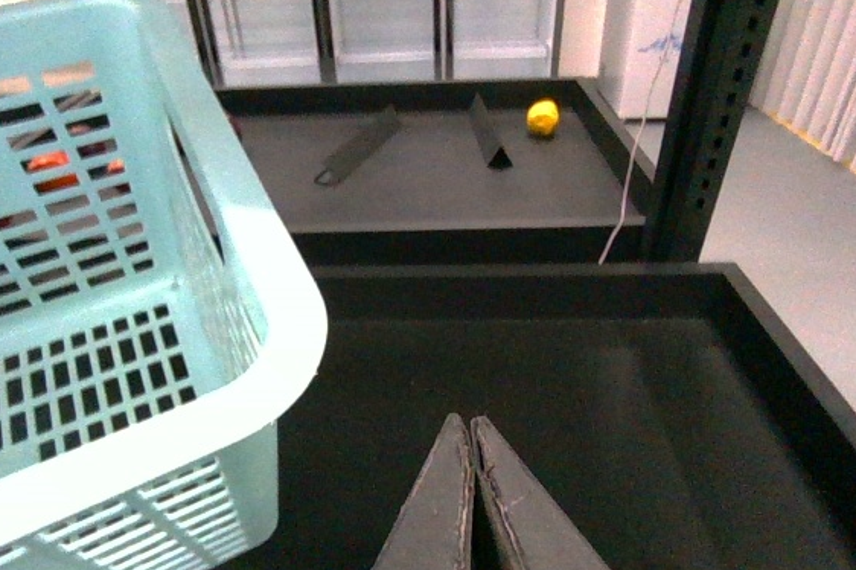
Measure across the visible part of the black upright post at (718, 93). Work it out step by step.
Actual span: about 7.6 cm
Edges: (677, 80), (746, 102)
Apparent span = sqrt((746 - 677)^2 + (102 - 80)^2) = 72 px
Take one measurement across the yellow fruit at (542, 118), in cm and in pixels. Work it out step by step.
Actual span: about 9.0 cm
Edges: (542, 98), (542, 139)
Apparent span = 139 - 98 = 41 px
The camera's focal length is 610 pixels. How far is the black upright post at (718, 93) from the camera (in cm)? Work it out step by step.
Distance = focal length * actual span / apparent span = 610 * 7.6 / 72 = 64.4 cm
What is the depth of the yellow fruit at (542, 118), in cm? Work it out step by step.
Distance = focal length * actual span / apparent span = 610 * 9.0 / 41 = 133.9 cm
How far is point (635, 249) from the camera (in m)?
0.835
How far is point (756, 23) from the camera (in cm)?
59.3
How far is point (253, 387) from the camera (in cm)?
15.0
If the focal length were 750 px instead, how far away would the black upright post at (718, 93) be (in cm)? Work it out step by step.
Distance = focal length * actual span / apparent span = 750 * 7.6 / 72 = 79.2 cm
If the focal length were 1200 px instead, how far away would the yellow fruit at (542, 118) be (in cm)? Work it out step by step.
Distance = focal length * actual span / apparent span = 1200 * 9.0 / 41 = 263.4 cm
